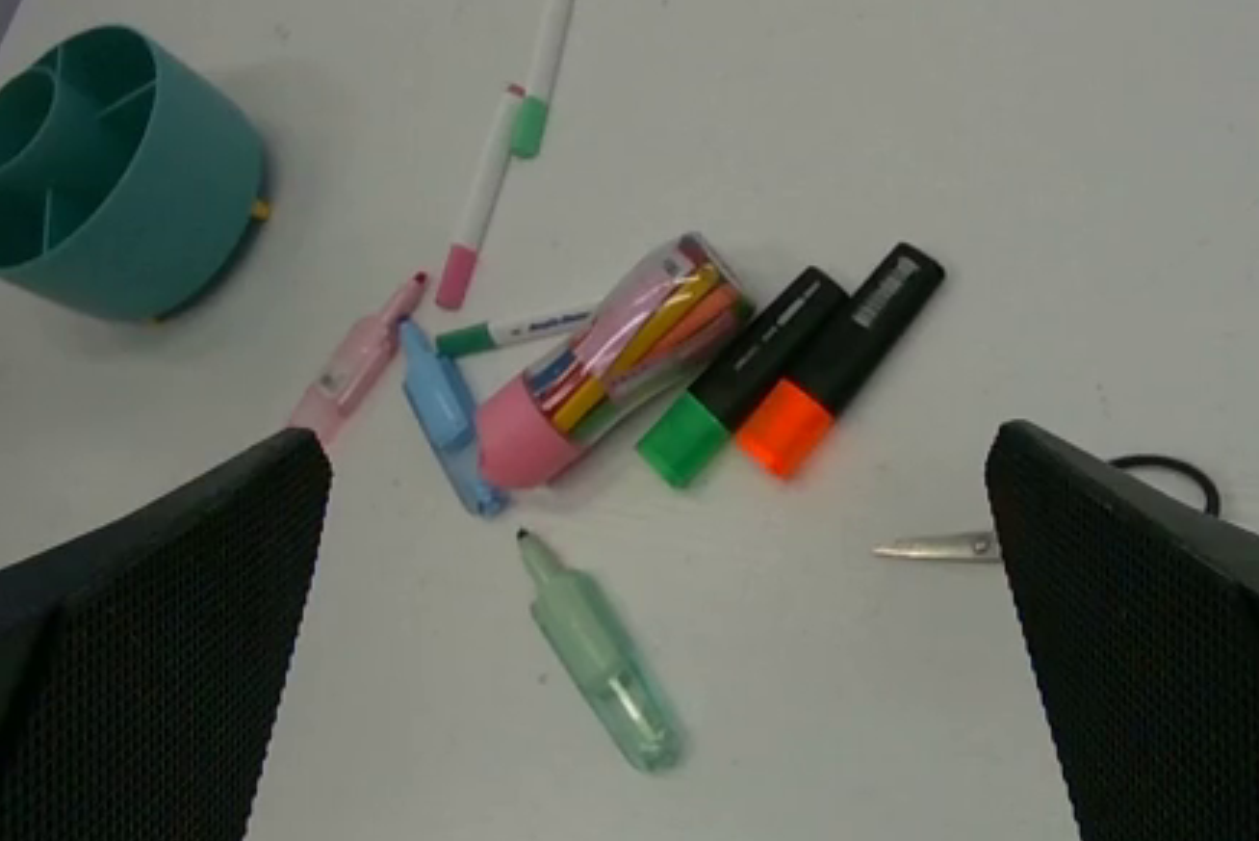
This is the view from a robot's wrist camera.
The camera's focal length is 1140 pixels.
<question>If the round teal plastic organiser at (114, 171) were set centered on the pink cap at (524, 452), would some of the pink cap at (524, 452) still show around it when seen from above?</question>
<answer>No.</answer>
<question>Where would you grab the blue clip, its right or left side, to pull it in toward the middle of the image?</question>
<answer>Right.</answer>
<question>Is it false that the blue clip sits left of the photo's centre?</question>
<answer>No.</answer>
